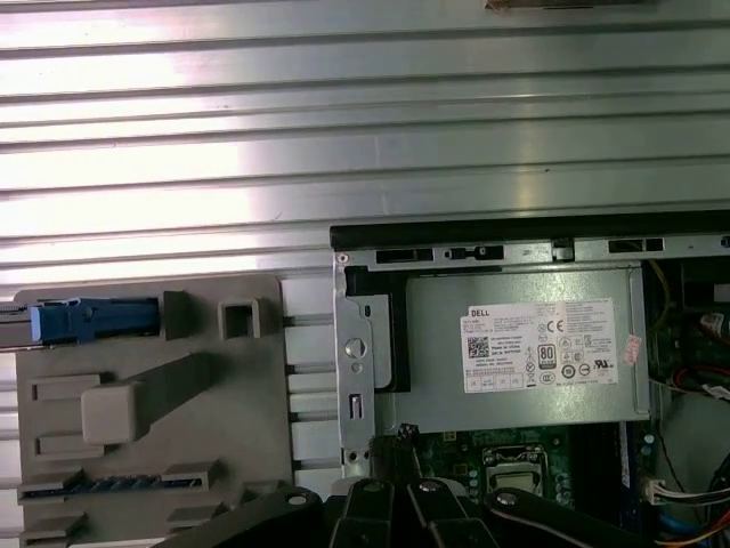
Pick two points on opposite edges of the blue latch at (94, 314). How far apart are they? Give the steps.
Real size ≈ 2.2 cm
Endpoints: (94, 300), (95, 338)
Size in the image = √((95 − 94)² + (338 − 300)²) = 38 px
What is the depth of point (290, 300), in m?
0.376
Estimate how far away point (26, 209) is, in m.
0.375
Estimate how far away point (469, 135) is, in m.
0.384
